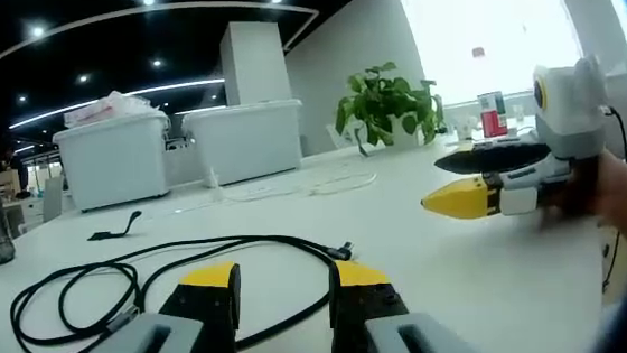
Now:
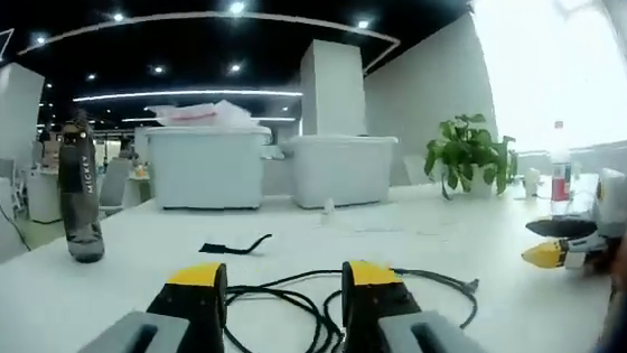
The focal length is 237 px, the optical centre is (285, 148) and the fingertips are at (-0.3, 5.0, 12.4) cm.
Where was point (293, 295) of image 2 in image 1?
[129, 266]
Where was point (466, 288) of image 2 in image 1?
[331, 255]
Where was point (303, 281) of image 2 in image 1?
[155, 254]
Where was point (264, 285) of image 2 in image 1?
[112, 260]
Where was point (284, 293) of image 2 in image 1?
[124, 265]
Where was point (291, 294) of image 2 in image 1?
[126, 266]
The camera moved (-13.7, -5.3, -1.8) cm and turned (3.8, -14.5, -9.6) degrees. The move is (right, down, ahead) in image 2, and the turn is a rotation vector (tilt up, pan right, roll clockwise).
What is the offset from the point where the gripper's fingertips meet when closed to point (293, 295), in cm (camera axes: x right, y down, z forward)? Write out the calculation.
Match in image 1: (129, 266)
Lens distortion: too large to triangulate
Depth by eye ~ 23.0 cm
Right of the camera ~ 0.9 cm
Down from the camera ~ 16.5 cm
From the fingertips = (right, down, depth) - fingertips = (0.9, 16.5, 23.0) - (-0.3, 5.0, 12.4) = (1.2, 11.5, 10.6) cm
Between the fingers? no
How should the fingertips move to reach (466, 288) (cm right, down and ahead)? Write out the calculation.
Match in image 1: (331, 255)
Lens distortion: too large to triangulate
Depth by eye ~ 17.6 cm
Right of the camera ~ 20.9 cm
Down from the camera ~ 16.1 cm
From the fingertips = (right, down, depth) - fingertips = (20.9, 16.1, 17.6) - (-0.3, 5.0, 12.4) = (21.2, 11.1, 5.2) cm
Between the fingers? no
